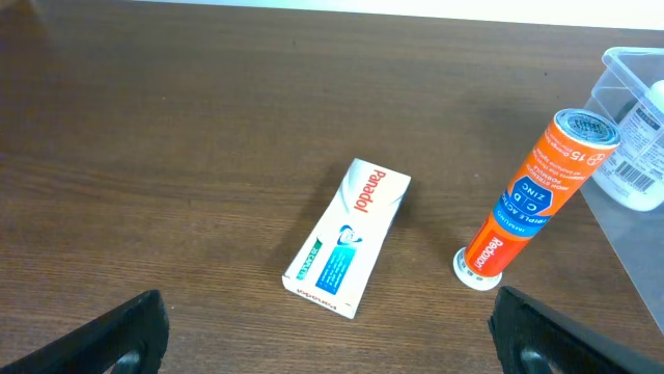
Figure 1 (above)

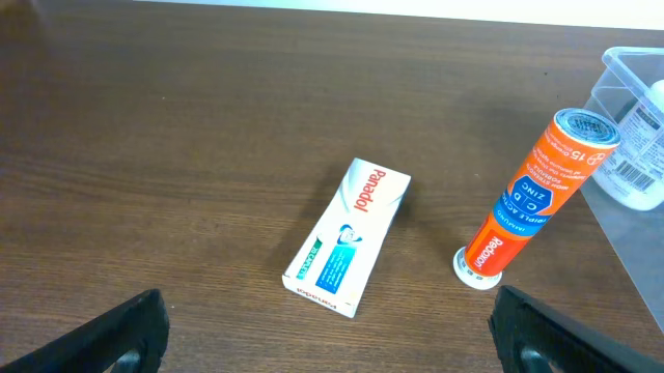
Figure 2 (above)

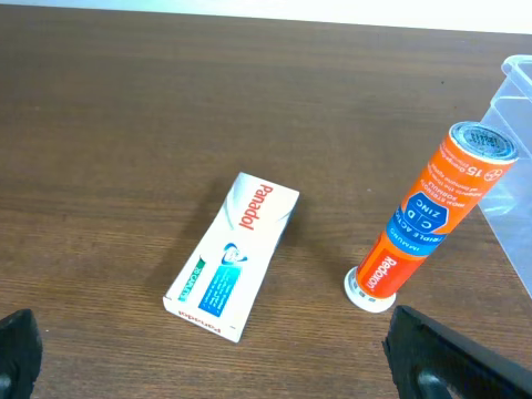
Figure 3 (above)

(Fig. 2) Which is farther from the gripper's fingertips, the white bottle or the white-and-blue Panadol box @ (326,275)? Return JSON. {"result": "white bottle"}
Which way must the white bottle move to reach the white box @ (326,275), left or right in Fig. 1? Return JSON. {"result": "left"}
